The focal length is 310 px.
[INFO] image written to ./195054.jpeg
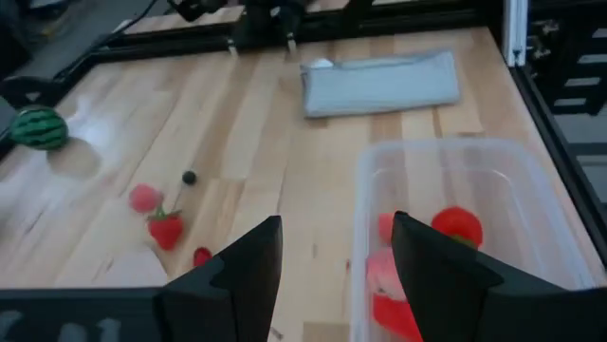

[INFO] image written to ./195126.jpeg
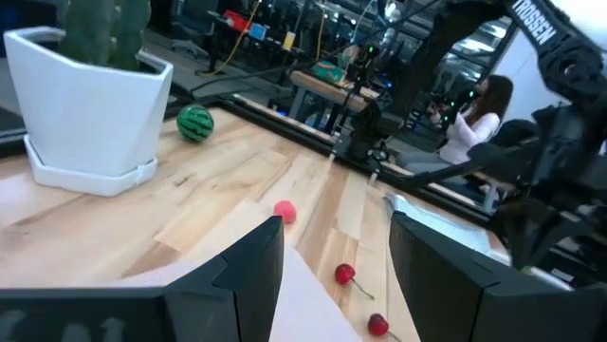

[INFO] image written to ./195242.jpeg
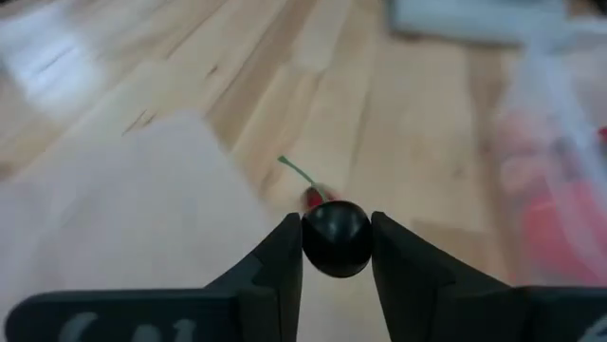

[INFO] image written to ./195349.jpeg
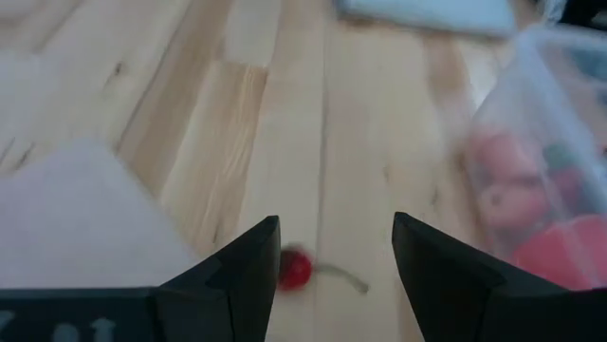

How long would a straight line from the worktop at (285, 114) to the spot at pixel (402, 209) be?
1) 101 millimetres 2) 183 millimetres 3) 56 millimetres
1)
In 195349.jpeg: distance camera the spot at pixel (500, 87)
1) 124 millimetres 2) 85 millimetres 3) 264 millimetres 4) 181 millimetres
4)
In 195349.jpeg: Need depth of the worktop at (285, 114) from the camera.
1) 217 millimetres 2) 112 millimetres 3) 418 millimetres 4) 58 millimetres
1)
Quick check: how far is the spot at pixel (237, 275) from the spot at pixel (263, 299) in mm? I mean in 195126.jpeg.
18 millimetres
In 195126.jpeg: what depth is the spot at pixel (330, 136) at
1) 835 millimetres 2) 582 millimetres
1)
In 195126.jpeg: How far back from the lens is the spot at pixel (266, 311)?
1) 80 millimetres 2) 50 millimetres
1)
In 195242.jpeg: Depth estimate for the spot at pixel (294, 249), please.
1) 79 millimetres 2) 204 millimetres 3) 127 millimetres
1)
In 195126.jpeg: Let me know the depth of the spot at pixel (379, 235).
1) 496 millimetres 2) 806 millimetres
1)
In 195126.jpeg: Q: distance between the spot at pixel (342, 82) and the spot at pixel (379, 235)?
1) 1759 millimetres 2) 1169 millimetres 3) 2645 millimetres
1)
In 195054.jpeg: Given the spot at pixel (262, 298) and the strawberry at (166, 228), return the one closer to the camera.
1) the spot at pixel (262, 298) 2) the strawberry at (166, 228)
1)
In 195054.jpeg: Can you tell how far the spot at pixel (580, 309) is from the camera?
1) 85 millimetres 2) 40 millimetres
2)
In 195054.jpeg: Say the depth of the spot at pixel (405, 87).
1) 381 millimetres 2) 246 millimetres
1)
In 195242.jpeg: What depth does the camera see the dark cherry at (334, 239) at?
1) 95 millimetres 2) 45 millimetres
1)
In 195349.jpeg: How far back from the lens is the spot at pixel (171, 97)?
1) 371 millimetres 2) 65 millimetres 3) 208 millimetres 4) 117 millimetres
3)
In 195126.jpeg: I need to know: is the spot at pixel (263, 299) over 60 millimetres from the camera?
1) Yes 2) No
1)
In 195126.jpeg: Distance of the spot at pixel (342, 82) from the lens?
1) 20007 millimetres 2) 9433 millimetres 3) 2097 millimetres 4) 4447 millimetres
3)
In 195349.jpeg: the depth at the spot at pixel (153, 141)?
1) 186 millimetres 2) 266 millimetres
1)
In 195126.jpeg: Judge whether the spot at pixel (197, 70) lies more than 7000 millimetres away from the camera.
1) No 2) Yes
1)
